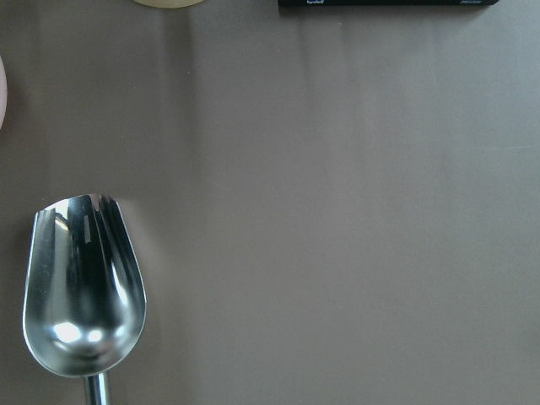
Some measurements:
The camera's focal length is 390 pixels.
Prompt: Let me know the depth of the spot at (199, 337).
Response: ~35.1 cm.

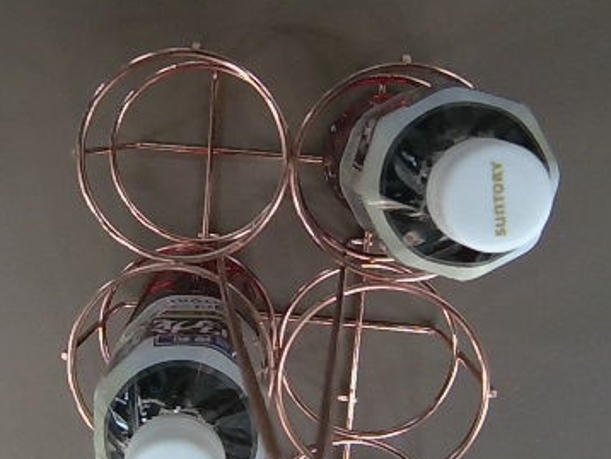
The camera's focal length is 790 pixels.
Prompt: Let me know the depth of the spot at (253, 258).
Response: ~43.6 cm.

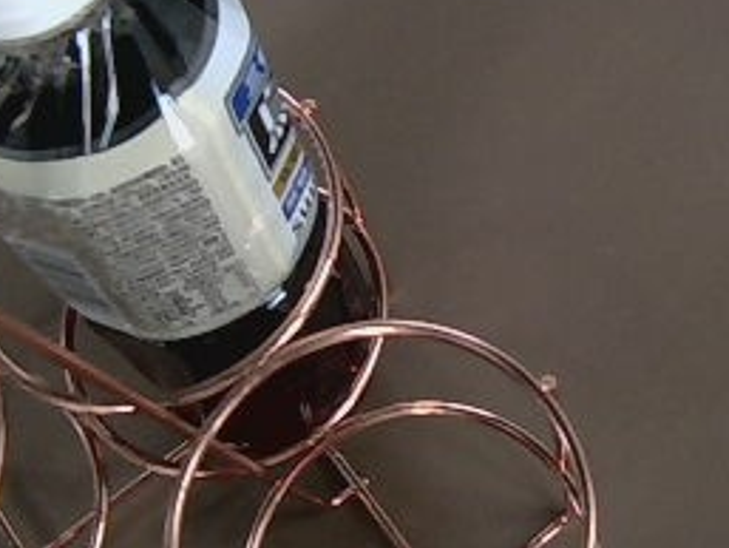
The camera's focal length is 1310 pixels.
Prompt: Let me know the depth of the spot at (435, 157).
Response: ~41.2 cm.

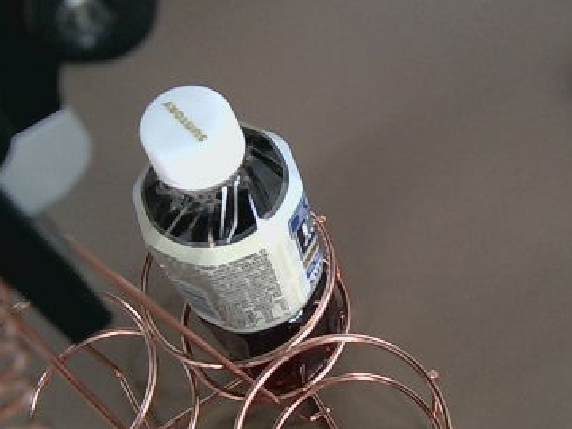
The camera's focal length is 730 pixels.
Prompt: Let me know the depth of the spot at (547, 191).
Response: ~42.7 cm.

